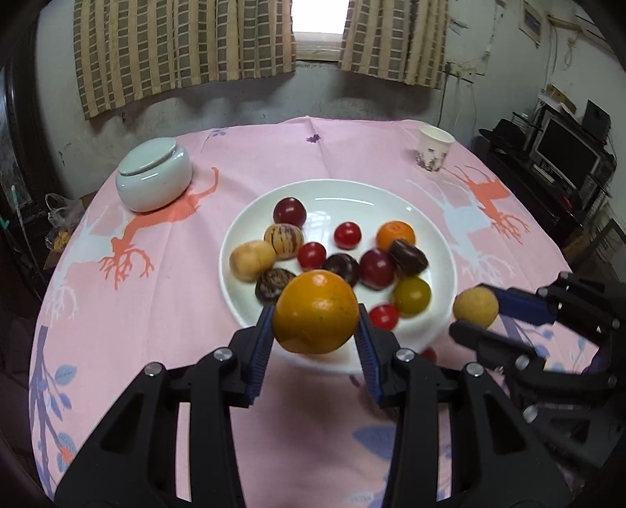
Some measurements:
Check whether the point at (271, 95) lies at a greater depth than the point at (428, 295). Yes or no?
yes
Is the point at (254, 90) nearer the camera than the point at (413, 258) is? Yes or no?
no
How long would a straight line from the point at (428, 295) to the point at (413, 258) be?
39mm
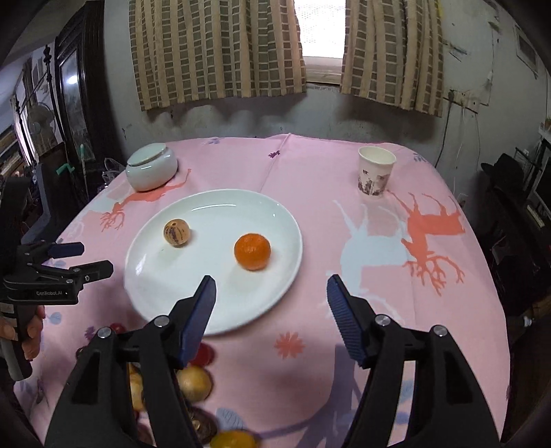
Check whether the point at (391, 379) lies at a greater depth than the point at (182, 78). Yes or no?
no
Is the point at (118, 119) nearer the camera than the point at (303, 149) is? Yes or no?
no
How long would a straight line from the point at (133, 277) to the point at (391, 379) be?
305mm
